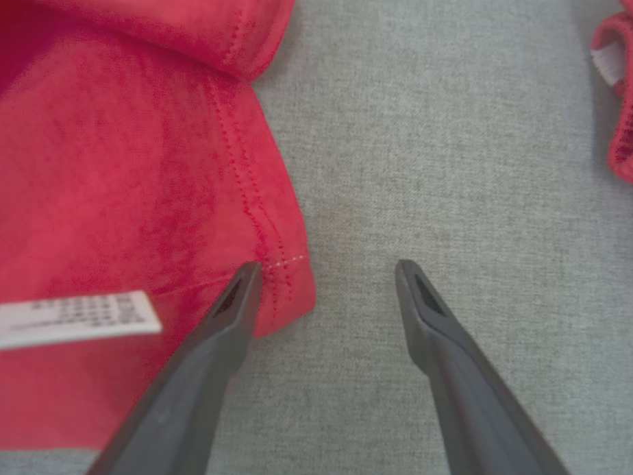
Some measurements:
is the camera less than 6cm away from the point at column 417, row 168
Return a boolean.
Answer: false
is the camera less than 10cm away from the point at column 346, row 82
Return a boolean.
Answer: false
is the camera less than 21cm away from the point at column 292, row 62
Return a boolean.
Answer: true
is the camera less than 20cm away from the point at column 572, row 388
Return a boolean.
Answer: true
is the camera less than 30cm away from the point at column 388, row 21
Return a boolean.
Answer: true
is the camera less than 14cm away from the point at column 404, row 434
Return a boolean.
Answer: true
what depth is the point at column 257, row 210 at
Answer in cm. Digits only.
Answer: 12
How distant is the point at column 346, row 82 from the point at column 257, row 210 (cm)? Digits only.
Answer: 6
